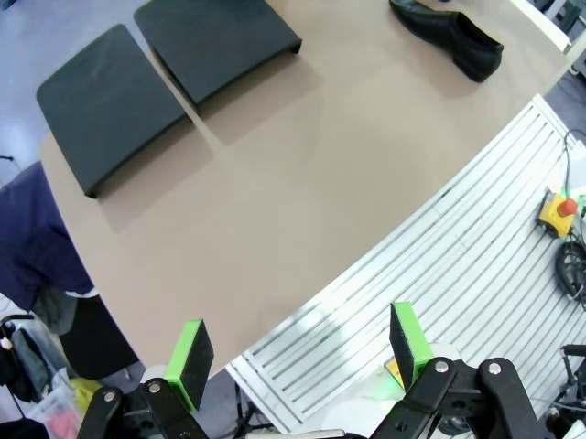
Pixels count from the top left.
In this photo, of the surface at (539, 141) and the surface at (104, 91), the more distant one is the surface at (539, 141).
In this photo, of the stand seen at (109, 105) and the surface at (244, 111), the more distant one is the surface at (244, 111).
The estimated depth of the surface at (298, 205) from the camera is 52.0cm.
The 3D distance between the stand seen at (109, 105) and the surface at (298, 205) comes to 35.8cm.
In camera coordinates, the surface at (197, 271) has a depth of 50.0cm.
The Euclidean distance from the surface at (246, 321) to the surface at (539, 141) measures 82.6cm.
The vector from the surface at (376, 185) to the surface at (244, 111) has a length of 26.1cm.
From the lens, the surface at (376, 185) is about 52.6cm away.
